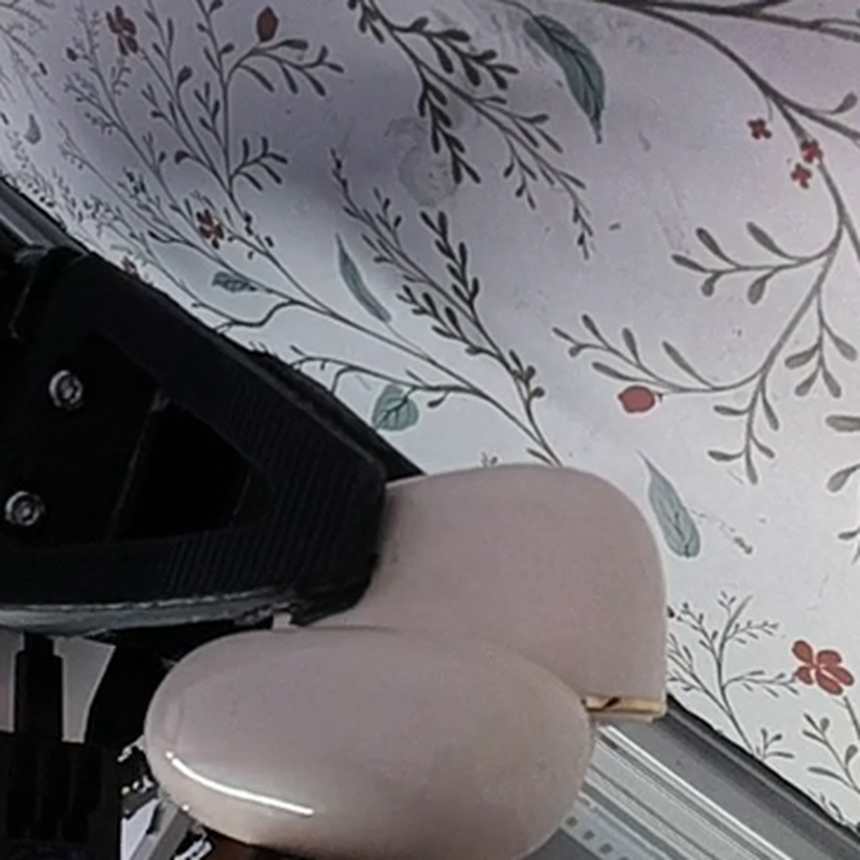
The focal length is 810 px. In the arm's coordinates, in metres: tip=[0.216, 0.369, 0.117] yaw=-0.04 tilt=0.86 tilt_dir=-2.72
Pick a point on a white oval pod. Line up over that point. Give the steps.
White oval pod: at (380, 752)
Spot straight below the gripper: (765, 379)
Gap right in the picture ≈ 0.003 m
Gap up in the picture ≈ 0.031 m (as if seen from straight overhead; perspective puts the point's pixel below the landing spot)
Picture right, in the arm's axes = (cos(yaw), sin(yaw)) = (cos(-0.04), sin(-0.04)) = (0.999, -0.040)
Picture up, in the arm's axes = (-sin(yaw), cos(yaw)) = (0.040, 0.999)
Move = gap right × picture right + gap up × picture up = 0.003 × (0.999, -0.040) + 0.031 × (0.040, 0.999) = (0.004, 0.031) m
Target = tip + move = (0.216, 0.369) + (0.004, 0.031) = (0.220, 0.400) m
Length of the move = √(0.004² + 0.031²) = 0.031 m
Already lined up (within 0.02 m)? 0.031 ≥ 0.02, so no
